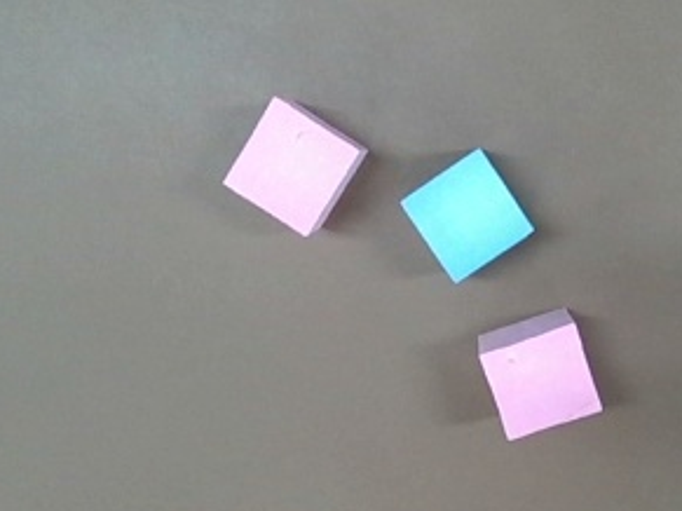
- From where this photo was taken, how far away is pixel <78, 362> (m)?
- About 0.657 m.
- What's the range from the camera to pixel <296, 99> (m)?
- Close to 0.615 m.
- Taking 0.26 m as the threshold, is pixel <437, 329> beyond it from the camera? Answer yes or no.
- yes
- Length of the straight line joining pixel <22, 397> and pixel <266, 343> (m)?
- Around 0.176 m.
